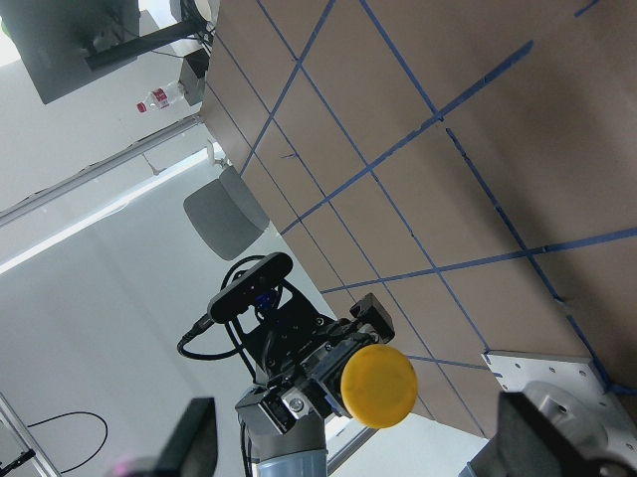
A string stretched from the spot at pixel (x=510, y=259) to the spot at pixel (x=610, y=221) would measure 192 mm.
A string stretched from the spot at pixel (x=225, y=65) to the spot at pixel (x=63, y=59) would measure 469 mm.
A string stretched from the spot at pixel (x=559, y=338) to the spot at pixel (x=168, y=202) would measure 2152 mm.
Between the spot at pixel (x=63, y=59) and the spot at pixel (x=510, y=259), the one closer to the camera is the spot at pixel (x=510, y=259).
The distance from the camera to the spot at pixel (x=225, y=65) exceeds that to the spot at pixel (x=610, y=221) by 611 mm.
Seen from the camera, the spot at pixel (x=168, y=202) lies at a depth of 2484 mm.
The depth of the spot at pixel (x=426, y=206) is 810 mm.
